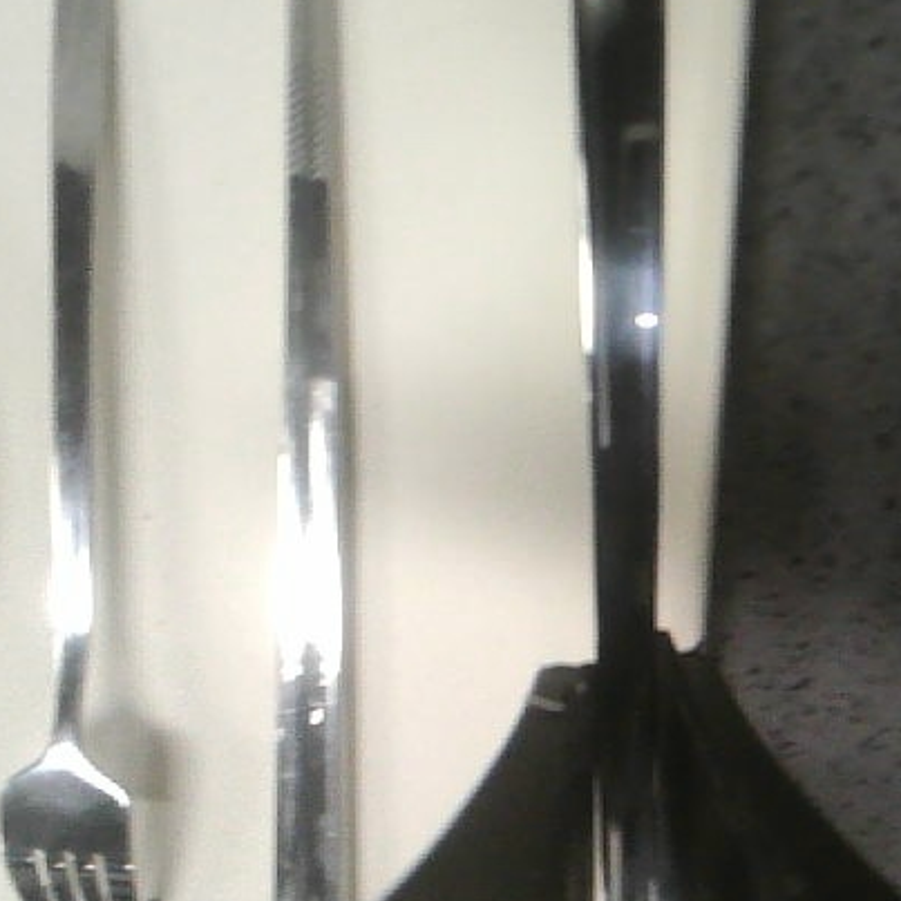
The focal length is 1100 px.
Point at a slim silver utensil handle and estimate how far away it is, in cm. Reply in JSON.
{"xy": [316, 841], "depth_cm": 21.2}
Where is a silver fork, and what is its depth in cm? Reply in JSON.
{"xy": [63, 812], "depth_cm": 20.5}
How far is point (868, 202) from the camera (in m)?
0.197
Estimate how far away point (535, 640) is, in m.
0.207
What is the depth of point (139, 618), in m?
0.209
